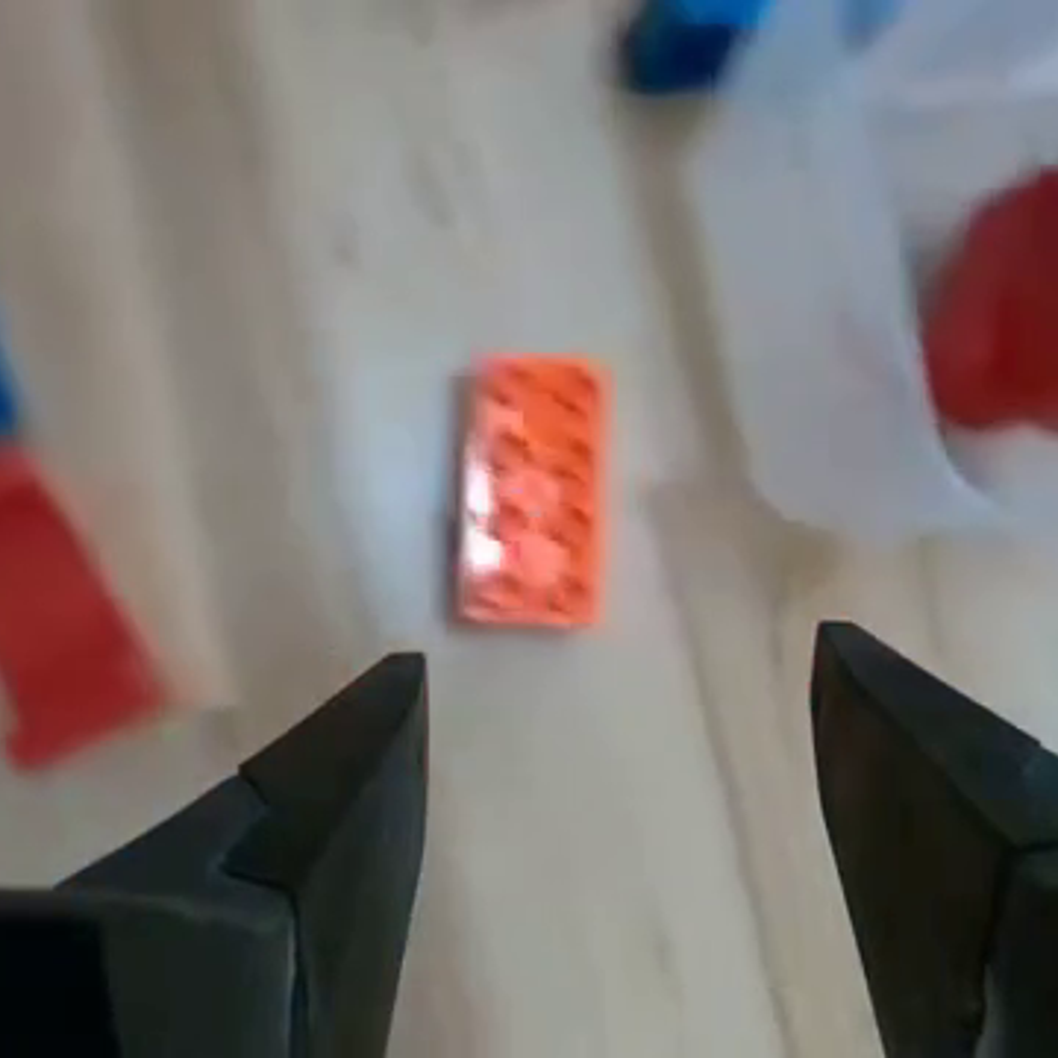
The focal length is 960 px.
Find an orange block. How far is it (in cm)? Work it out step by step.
Position in the image: (536, 530)
Endpoints: (527, 627), (533, 354)
Apparent span = √((533 − 527)² + (627 − 354)²) = 273 px
True span ≈ 6.5 cm
Depth = focal length × true span ÷ apparent span = 960 × 6.5 ÷ 273 = 22.9 cm
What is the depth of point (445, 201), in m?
0.248
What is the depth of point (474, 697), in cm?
23.3
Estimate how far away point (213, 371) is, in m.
0.230
